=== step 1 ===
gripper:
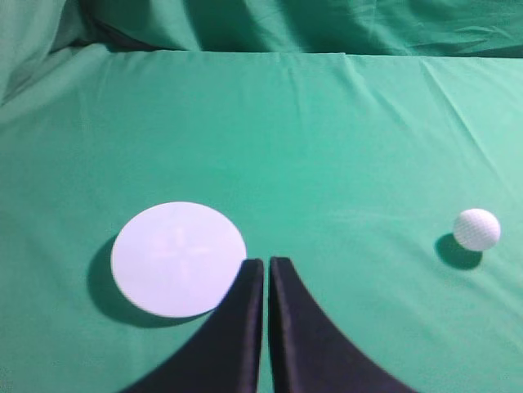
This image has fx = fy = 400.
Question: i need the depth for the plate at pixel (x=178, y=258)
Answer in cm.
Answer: 36.1 centimeters

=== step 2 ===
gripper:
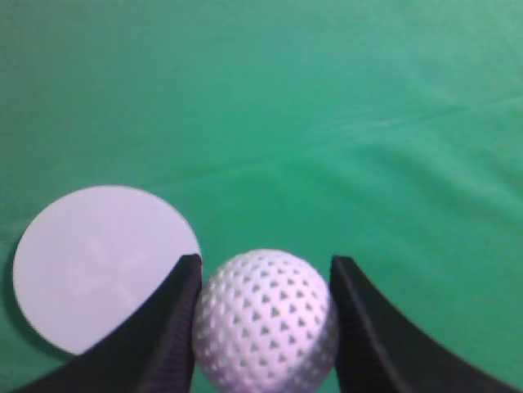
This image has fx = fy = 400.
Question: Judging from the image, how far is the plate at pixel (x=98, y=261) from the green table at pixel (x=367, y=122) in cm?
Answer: 20.5 centimeters

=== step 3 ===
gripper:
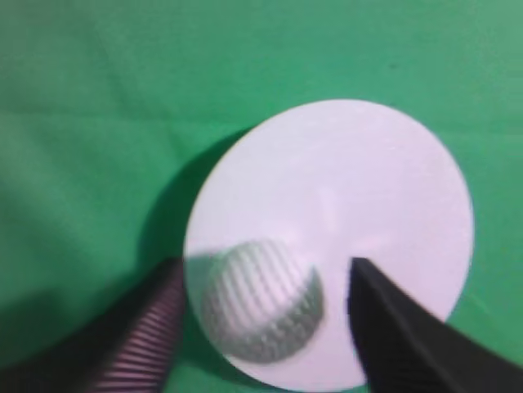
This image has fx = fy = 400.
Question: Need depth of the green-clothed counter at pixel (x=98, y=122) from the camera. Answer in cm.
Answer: 16.9 centimeters

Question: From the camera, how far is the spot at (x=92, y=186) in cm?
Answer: 17.1 centimeters

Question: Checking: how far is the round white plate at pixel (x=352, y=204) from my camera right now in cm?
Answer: 16.5 centimeters

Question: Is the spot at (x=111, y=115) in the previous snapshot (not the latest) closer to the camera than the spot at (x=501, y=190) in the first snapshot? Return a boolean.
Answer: true

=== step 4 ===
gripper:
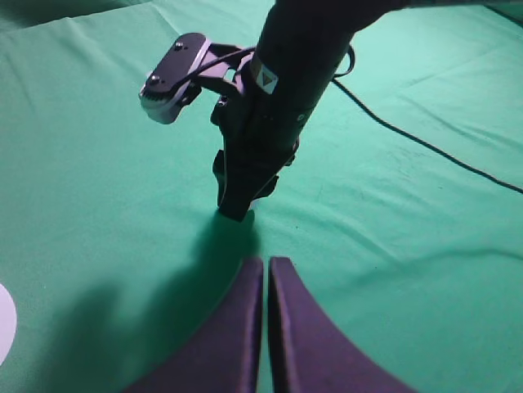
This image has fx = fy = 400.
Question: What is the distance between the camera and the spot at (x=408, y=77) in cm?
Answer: 58.0 centimeters

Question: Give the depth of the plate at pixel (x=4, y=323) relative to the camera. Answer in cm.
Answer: 32.0 centimeters

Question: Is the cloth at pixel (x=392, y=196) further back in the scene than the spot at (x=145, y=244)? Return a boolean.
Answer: true

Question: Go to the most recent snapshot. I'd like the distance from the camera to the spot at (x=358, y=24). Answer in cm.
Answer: 21.6 centimeters

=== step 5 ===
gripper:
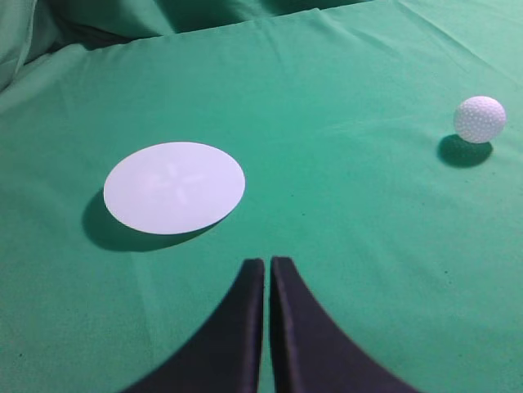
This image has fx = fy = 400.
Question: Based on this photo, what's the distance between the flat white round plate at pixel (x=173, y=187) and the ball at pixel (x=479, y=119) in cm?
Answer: 25.9 centimeters

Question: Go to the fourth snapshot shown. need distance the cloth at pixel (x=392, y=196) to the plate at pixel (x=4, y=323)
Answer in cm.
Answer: 37.8 centimeters

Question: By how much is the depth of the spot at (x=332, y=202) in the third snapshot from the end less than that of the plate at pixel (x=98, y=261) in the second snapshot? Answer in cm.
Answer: 10.6 centimeters

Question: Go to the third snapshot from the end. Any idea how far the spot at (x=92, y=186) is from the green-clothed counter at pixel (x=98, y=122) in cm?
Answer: 2.7 centimeters

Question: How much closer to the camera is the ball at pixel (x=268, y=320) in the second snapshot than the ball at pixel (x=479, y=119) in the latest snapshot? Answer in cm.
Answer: 23.8 centimeters

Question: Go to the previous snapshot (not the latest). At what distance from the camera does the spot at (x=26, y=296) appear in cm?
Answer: 33.9 centimeters

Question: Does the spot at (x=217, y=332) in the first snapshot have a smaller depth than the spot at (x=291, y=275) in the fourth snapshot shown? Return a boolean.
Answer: true

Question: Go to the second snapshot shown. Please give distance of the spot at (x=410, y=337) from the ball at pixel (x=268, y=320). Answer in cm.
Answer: 3.1 centimeters

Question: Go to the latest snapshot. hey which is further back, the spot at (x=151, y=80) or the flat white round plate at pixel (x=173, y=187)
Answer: the spot at (x=151, y=80)

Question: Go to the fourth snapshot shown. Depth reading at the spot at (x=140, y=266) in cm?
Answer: 36.4 centimeters

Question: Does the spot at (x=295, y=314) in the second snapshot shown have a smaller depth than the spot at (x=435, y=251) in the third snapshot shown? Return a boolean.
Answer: true

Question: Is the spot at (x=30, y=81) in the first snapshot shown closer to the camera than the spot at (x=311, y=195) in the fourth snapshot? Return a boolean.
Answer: false

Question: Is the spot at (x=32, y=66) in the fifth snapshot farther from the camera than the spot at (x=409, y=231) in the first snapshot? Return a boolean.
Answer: true

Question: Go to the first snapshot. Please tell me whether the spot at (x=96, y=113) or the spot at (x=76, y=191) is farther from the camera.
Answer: the spot at (x=96, y=113)

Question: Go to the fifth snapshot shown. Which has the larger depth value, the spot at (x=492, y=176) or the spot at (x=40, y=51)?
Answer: the spot at (x=40, y=51)

